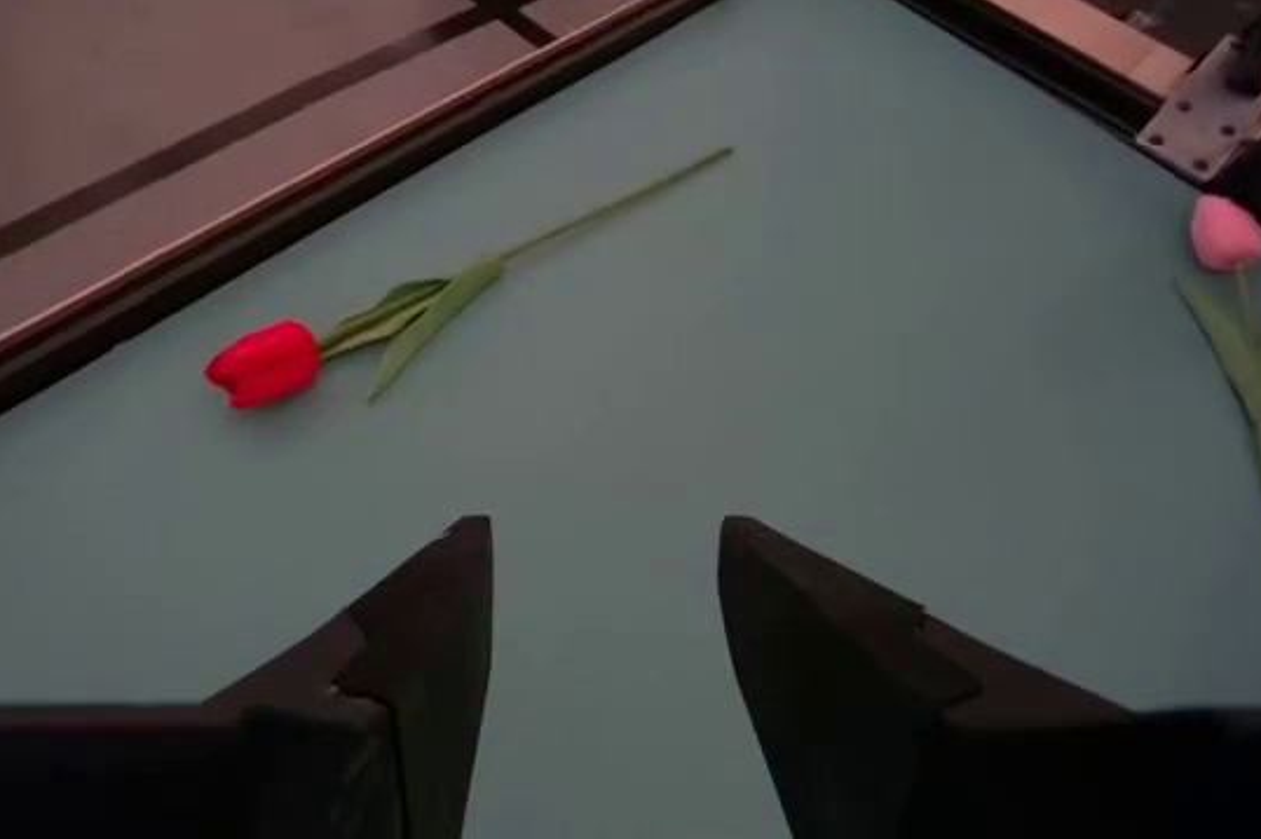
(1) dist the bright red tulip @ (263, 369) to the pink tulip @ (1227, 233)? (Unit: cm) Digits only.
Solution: 54.5
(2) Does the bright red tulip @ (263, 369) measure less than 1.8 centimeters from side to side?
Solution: No.
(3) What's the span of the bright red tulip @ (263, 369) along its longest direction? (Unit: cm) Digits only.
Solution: 4.5
